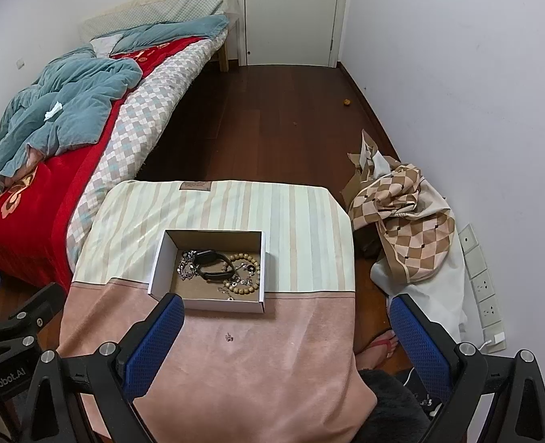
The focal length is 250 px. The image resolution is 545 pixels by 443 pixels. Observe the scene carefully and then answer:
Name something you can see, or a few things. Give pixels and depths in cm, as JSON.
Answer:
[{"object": "earring", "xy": [229, 338], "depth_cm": 36.8}]

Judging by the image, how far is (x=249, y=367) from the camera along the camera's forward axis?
342 millimetres

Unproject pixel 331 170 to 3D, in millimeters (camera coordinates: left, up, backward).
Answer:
(-298, 257, -1218)

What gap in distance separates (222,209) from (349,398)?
43.7 centimetres

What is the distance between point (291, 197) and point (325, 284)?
0.656 ft

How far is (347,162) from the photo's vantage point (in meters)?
1.261

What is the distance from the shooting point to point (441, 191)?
81.0cm

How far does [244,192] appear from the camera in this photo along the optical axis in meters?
0.535

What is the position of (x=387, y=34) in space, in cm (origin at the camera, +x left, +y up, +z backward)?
(-64.0, 108.7, -101.4)

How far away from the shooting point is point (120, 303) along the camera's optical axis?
0.390 m

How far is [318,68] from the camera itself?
2014 millimetres

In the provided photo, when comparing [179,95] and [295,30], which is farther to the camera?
[295,30]

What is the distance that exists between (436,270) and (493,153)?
42.1 cm

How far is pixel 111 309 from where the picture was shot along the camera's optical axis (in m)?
0.378

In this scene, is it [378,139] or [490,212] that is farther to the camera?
[378,139]

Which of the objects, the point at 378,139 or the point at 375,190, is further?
the point at 378,139

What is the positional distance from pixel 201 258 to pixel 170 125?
136.5 cm

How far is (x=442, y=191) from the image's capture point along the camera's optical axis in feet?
2.641
